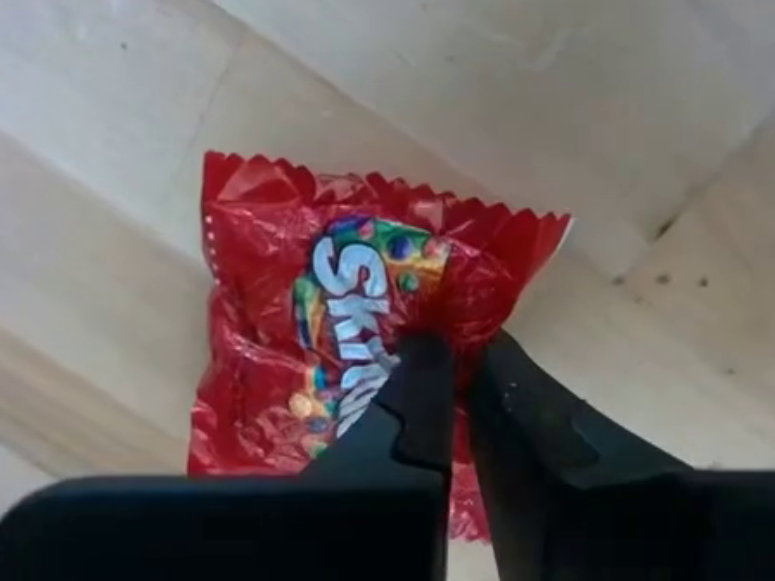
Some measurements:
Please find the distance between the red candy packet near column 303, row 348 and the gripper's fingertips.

approximately 3.6 centimetres

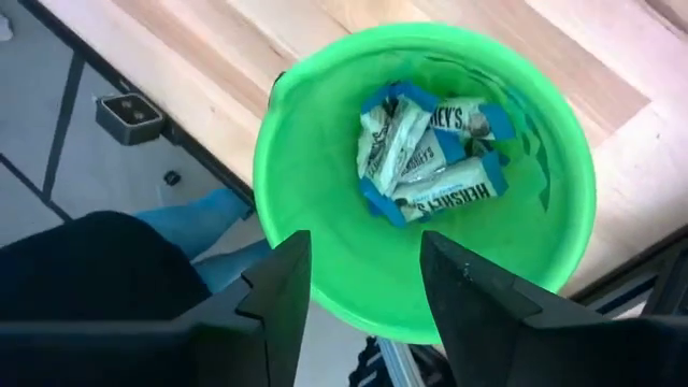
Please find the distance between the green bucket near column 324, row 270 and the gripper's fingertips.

approximately 12.3 centimetres

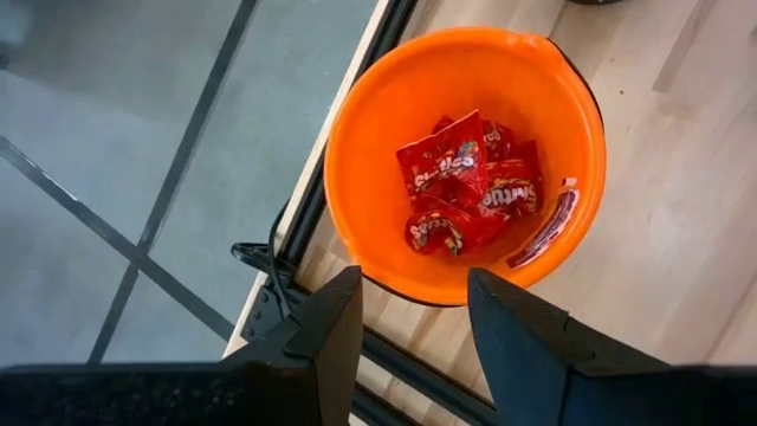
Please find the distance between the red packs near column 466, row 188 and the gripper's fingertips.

approximately 18.1 centimetres

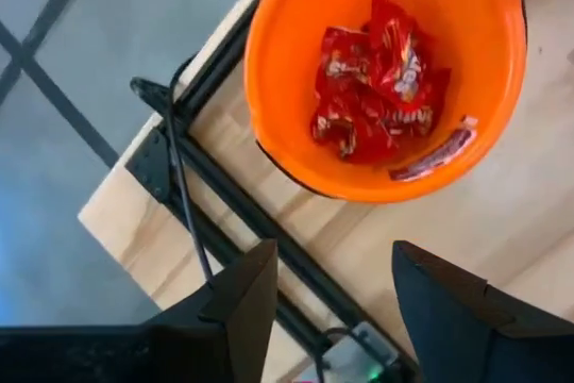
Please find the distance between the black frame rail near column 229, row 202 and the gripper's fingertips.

approximately 27.6 centimetres

